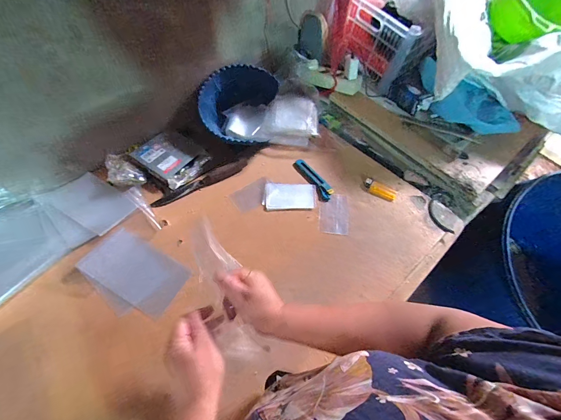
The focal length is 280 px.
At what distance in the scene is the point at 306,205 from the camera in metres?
0.668

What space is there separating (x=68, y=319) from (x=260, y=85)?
0.704m

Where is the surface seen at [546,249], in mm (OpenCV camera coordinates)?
(994, 147, 1039)

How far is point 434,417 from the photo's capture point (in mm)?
187

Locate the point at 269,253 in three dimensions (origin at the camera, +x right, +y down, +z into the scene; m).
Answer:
(-0.024, 0.096, 0.620)

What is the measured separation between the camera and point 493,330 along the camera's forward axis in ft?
0.836

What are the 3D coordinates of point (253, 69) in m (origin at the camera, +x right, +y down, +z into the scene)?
(-0.074, -0.384, 0.767)

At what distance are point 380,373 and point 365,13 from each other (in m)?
0.839

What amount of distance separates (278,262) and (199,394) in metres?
0.317

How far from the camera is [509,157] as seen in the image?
0.803 metres

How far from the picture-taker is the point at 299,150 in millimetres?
761

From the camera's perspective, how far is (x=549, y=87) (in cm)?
72.6

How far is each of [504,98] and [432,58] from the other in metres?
0.252

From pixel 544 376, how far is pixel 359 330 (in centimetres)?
16.7

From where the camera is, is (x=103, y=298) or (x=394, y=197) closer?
(x=103, y=298)

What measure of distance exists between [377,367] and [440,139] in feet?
2.268

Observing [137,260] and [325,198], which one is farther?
[325,198]

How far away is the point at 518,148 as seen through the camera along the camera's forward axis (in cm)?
79.8

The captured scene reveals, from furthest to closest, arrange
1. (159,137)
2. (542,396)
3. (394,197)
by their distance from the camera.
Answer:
(159,137) → (394,197) → (542,396)

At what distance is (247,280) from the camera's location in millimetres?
375

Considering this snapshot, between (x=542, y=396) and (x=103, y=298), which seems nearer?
(x=542, y=396)

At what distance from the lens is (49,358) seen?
1.590 ft

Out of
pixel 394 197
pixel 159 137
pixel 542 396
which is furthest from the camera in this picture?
pixel 159 137
